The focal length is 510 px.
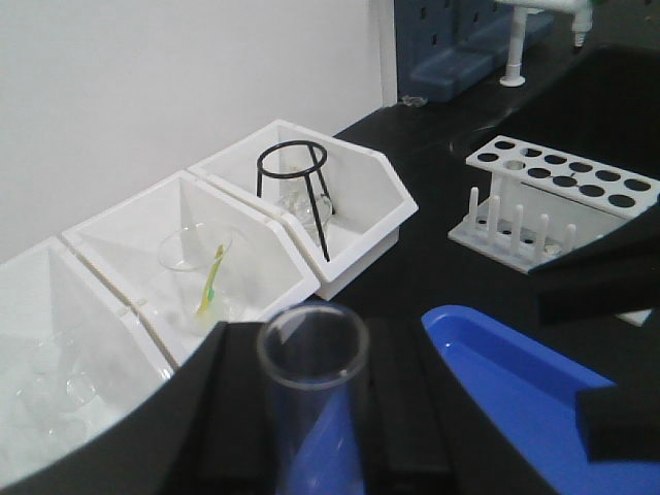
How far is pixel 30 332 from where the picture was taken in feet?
1.810

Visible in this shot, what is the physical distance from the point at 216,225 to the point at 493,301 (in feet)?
1.037

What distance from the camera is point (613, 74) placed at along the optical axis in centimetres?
102.4

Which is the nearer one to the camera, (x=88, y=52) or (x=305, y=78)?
(x=88, y=52)

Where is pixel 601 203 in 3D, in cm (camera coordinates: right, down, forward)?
(27.2, -2.2, 49.1)

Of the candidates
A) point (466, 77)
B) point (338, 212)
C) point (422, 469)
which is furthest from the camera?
point (466, 77)

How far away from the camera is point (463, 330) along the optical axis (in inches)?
19.30

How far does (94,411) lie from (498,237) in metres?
0.466

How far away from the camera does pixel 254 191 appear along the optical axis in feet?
2.271

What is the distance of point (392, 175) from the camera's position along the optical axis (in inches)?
23.23

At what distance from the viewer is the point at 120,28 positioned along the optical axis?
0.583 m

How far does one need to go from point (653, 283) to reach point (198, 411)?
16.9cm

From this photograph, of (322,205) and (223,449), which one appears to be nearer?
(223,449)

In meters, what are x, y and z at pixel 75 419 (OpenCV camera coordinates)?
(-0.224, 0.178, 0.475)

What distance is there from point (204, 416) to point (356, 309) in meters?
0.484

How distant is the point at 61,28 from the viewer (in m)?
0.541

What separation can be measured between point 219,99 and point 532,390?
524mm

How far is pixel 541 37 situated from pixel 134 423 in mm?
1169

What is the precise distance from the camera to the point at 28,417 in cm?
46.7

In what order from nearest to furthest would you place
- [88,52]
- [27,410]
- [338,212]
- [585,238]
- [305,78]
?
[27,410] → [585,238] → [88,52] → [338,212] → [305,78]

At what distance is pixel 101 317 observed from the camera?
1.551 ft

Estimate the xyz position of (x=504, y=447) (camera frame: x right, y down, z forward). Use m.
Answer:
(0.028, 0.033, 0.077)
